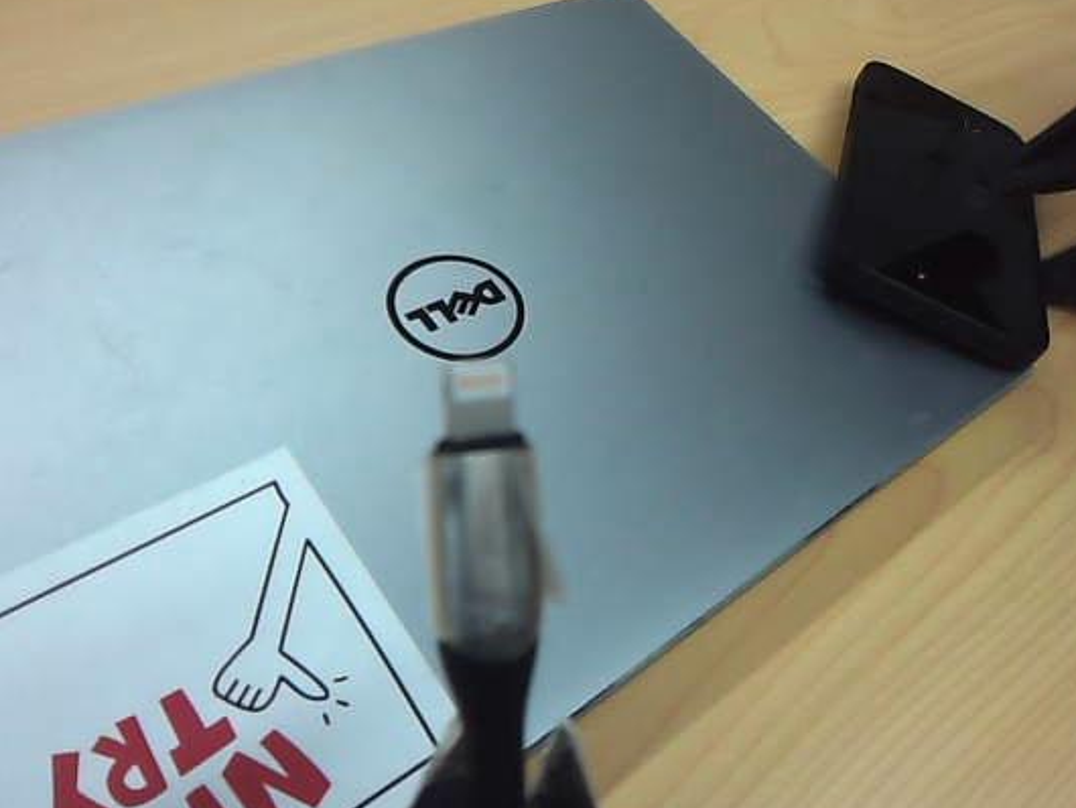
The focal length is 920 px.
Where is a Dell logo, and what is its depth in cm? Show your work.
Pixel: (453, 305)
Edge pixels: (388, 306), (522, 306)
Apparent size = 522 - 388 = 134 px
Actual size ≈ 3.9 cm
Depth = focal length × actual size / apparent size = 920 × 3.9 / 134 = 26.8 cm
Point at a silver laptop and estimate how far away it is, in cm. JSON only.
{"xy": [206, 279], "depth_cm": 25.5}
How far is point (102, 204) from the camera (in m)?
0.262
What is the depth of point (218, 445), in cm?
22.8
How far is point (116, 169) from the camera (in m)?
0.270
